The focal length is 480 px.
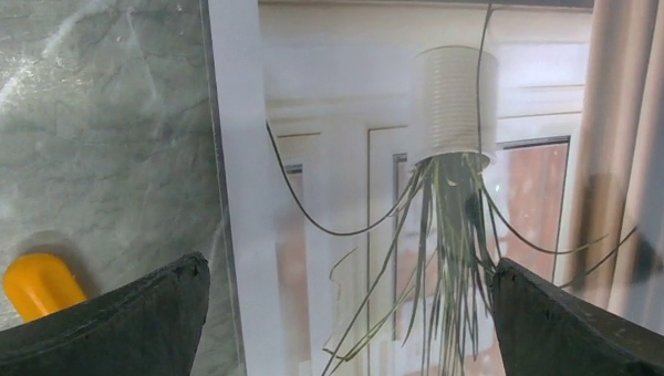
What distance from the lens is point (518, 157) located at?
8.79 inches

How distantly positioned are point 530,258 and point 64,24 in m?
0.224

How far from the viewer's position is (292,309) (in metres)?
0.202

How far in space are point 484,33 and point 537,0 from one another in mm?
33

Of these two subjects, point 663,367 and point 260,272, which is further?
point 260,272

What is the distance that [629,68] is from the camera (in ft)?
0.775

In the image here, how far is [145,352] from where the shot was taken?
0.108 m

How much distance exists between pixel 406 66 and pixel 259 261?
3.87 inches

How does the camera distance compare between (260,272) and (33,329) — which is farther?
(260,272)

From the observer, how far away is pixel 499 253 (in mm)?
234

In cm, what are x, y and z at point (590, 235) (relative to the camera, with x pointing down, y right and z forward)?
(2.6, 14.4, 25.4)

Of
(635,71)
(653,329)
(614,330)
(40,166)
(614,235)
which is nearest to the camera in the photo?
(614,330)

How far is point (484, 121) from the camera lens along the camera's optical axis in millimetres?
212

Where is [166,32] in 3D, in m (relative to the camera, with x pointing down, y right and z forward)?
(-0.051, -0.054, 0.164)

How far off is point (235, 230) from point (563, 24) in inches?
6.86

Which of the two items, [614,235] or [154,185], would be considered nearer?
[154,185]

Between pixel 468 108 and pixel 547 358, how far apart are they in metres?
0.133

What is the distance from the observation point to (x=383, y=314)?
0.218 meters

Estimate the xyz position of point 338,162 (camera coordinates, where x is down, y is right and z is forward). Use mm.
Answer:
(-10, 3, 194)

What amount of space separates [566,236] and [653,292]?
10.1 centimetres

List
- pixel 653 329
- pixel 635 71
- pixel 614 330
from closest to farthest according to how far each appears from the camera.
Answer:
pixel 614 330
pixel 635 71
pixel 653 329

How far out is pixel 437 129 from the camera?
20.6cm

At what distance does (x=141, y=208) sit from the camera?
0.174 meters
